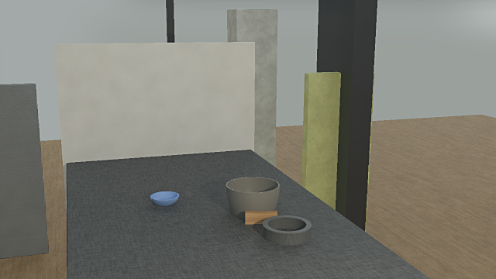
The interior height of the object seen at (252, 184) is 59 mm.
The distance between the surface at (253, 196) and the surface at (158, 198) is 261 mm.
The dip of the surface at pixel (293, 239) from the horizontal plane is 90 degrees.
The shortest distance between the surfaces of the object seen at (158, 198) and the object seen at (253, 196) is 121 mm.
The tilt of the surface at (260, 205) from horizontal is 80 degrees.
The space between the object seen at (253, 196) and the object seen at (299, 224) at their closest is 49 mm.
